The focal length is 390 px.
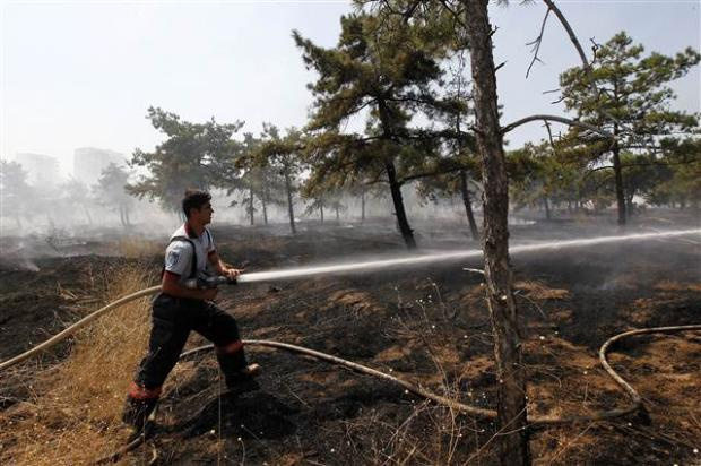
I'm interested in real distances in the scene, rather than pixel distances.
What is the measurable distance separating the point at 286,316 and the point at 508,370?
4579 millimetres

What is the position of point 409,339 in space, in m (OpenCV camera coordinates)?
(0.80, 1.43, 5.17)

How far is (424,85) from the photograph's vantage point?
11711 millimetres

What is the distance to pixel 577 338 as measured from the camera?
199 inches

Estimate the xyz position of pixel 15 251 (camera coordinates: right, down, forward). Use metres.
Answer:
(-18.45, 1.03, 21.20)

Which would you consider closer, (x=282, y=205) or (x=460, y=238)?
(x=460, y=238)

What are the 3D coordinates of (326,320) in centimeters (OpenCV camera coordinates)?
(-39, 142, 623)

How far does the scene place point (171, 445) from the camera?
3219 mm

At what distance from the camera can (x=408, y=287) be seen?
317 inches

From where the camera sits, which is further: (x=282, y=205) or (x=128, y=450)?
(x=282, y=205)

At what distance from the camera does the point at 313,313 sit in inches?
262

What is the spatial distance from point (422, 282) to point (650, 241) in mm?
9960

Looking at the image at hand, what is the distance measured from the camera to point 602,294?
22.0ft

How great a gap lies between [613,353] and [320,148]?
344 inches

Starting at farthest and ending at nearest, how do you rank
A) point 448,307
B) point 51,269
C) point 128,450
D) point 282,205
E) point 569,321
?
1. point 282,205
2. point 51,269
3. point 448,307
4. point 569,321
5. point 128,450

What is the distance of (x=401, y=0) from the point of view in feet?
15.2

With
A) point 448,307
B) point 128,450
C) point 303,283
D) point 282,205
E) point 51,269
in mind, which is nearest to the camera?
point 128,450

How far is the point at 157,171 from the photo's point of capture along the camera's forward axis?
30.6 metres

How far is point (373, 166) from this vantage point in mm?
11930

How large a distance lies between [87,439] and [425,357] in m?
3.39

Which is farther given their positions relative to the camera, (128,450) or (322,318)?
(322,318)

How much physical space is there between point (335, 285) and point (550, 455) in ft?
20.1

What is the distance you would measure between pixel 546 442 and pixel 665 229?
2760 cm
